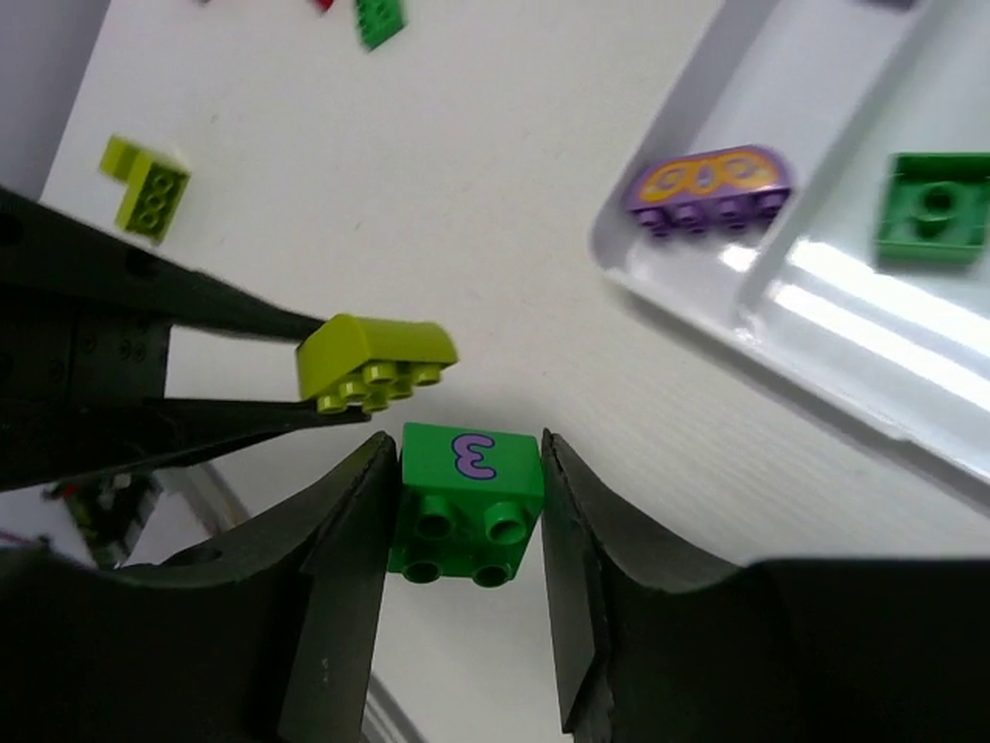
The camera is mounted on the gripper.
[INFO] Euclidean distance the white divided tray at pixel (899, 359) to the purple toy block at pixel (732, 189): 9 cm
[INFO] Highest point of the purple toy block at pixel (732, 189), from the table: 3 cm
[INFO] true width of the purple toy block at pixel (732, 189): 3 cm
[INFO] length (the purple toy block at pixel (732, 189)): 6 cm
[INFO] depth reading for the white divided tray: 22 cm
